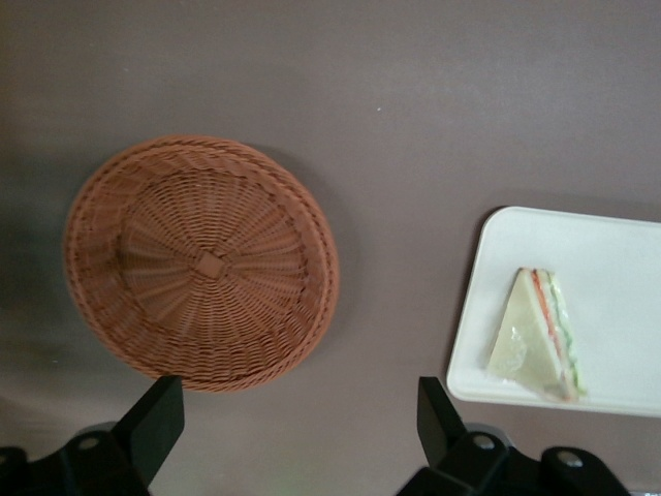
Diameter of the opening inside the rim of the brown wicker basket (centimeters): 27
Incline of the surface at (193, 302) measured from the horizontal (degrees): 2
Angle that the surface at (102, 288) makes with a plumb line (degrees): 30
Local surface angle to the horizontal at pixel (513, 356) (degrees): 2
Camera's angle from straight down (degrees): 18
